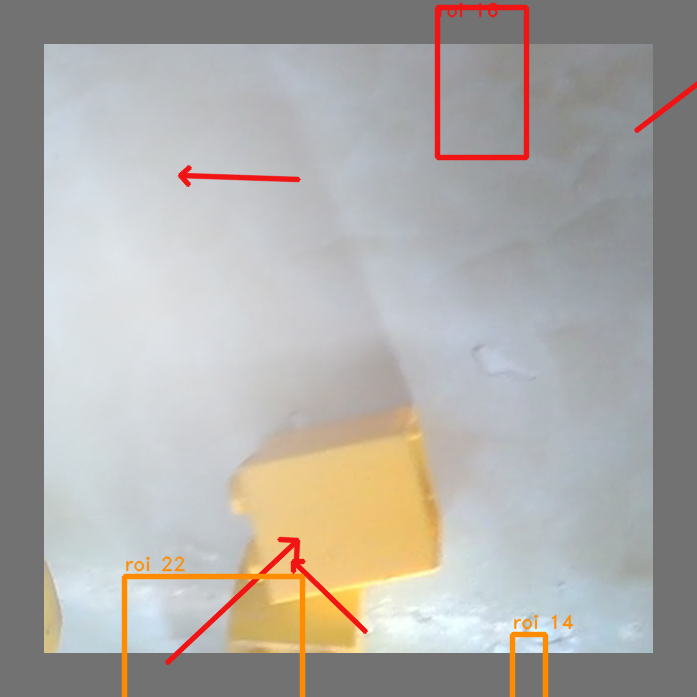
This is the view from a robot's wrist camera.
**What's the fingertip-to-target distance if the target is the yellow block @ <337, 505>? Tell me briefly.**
The straight-line distance between the gripper tips and the yellow block @ <337, 505> is 6.6 centimeters.

